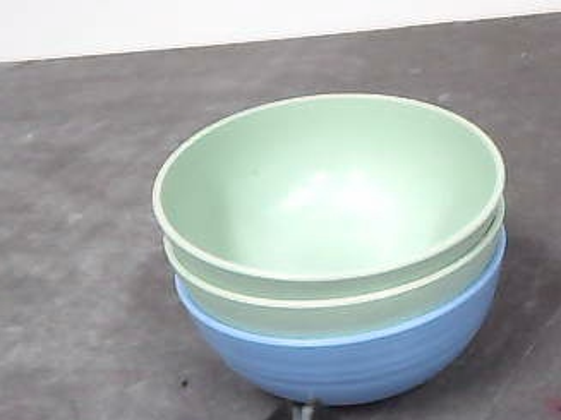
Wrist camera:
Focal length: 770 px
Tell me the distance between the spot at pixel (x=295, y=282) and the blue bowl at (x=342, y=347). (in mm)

31

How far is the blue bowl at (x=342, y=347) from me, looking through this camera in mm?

263

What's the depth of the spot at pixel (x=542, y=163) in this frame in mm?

464

